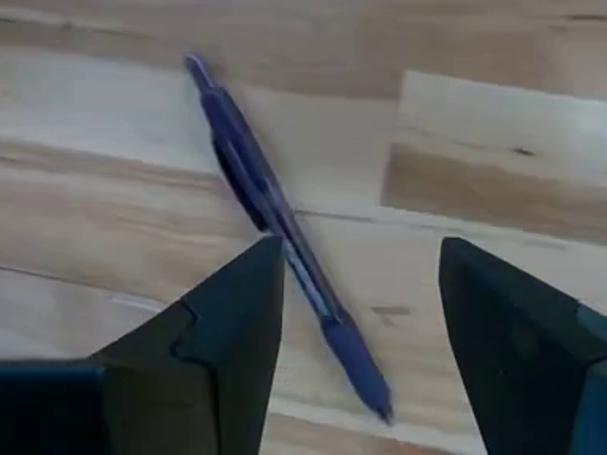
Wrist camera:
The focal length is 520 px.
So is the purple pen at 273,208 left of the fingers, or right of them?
Left, that's it.

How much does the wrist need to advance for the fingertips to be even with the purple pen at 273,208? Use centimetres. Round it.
Roughly 6 cm.

